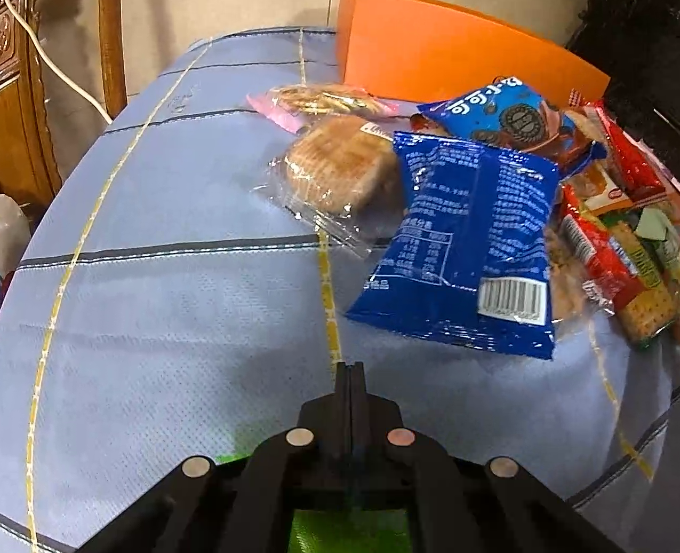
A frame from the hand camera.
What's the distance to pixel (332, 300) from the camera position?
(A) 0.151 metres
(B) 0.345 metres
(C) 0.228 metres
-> A
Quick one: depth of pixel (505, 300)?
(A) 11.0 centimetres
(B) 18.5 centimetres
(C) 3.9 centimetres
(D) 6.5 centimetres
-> A
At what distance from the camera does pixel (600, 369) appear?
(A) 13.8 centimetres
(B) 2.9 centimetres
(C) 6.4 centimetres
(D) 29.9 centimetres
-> A
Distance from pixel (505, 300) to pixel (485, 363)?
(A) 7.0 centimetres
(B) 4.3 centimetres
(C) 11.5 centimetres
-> B
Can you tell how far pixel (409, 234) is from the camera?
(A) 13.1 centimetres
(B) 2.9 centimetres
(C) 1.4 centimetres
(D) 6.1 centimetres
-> A
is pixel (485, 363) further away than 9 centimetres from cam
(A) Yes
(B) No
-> A
